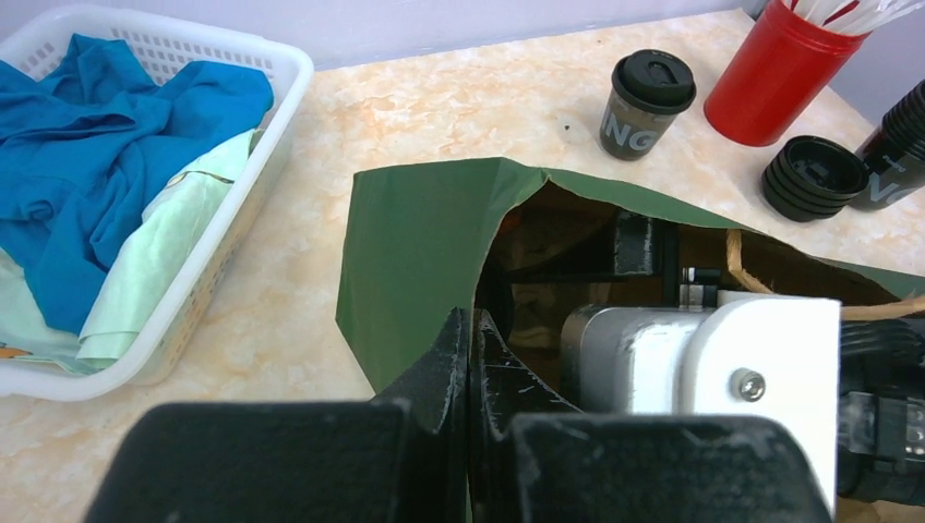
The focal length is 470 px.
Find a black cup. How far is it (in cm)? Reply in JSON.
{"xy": [653, 92], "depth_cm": 47.1}
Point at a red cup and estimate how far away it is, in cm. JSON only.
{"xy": [791, 55], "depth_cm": 50.6}
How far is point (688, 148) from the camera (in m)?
0.59
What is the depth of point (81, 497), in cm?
33.1
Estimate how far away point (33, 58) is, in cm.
42.7
